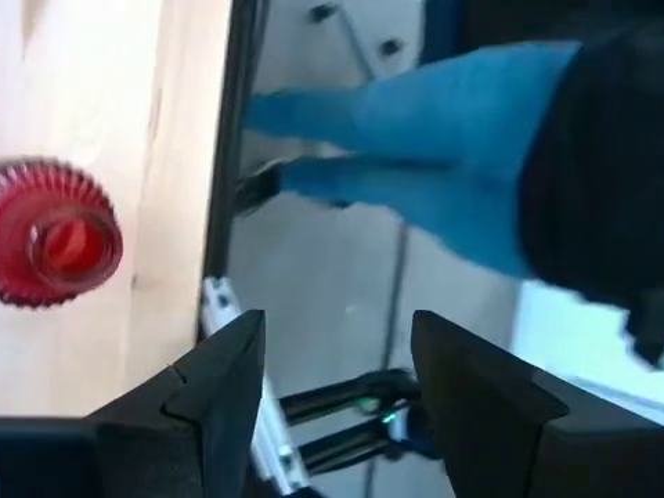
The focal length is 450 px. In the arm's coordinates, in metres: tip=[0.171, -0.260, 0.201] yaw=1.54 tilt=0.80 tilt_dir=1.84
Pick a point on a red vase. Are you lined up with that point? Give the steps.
Red vase: at (39, 242)
Spot straight below the gripper: (63, 250)
Gap right in the picture ≈ -0.042 m
Gap up in the picture ≈ 0.018 m
Picture right, in the arm's axes = (cos(yaw), sin(yaw)) = (cos(1.54), sin(1.54)) = (0.031, 1.000)
Picture up, in the arm's axes = (-sin(yaw), cos(yaw)) = (-1.000, 0.031)
Move = gap right * picture right + gap up * picture up = -0.042 * (0.031, 1.000) + 0.018 * (-1.000, 0.031) = (-0.019, -0.041) m
Goal = tip + move = (0.171, -0.260) + (-0.019, -0.041) = (0.152, -0.301) m
Length of the move = sqrt((-0.019)^2 + (-0.041)^2) = 0.045 m
Lined up (within 0.02 m)? 0.045 >= 0.02, so no
